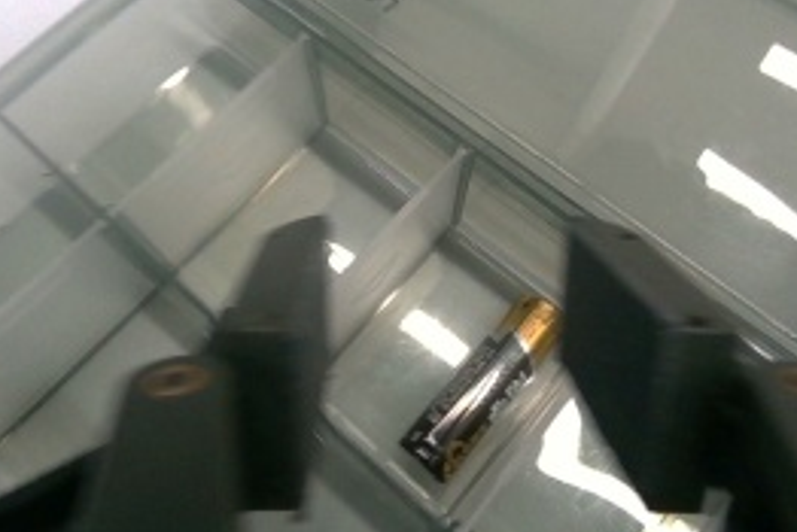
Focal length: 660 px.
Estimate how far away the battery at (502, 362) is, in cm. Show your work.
Actual size ~ 4.9 cm
Opposite edges: (424, 461), (549, 304)
Size in pixels = sqrt((549 - 424)**2 + (461 - 304)**2) = 201 px
Distance from the camera = focal length * actual size / size in pixels = 660 * 4.9 / 201 = 16.1 cm
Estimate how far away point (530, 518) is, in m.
0.154
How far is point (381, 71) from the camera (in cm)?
15.9
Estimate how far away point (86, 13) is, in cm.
16.5
